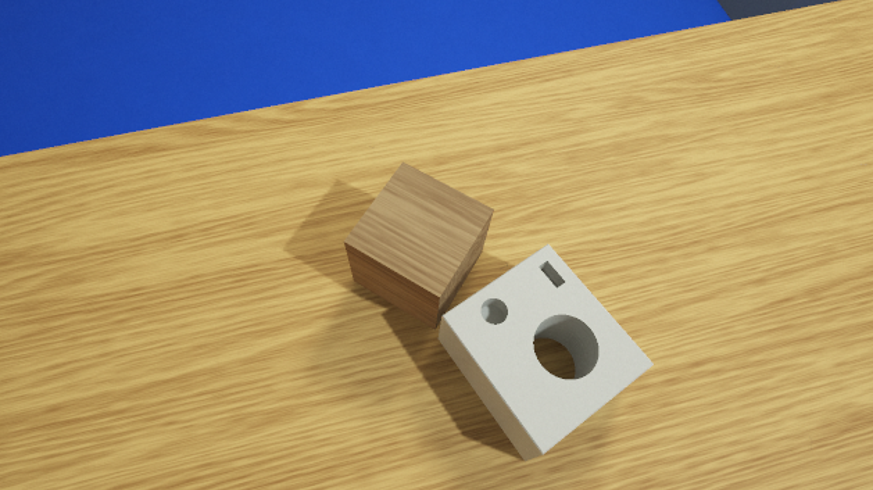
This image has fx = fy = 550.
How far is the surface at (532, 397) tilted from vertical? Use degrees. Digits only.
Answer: 90
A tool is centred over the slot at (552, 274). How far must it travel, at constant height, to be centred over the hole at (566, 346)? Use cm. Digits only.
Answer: 3.1
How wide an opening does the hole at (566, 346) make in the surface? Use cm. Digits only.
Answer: 2.6
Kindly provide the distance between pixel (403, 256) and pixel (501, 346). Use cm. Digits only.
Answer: 5.4
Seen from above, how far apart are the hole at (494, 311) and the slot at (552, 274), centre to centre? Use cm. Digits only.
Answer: 3.0
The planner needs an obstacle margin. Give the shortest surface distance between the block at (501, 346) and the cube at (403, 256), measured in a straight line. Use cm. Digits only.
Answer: 0.4
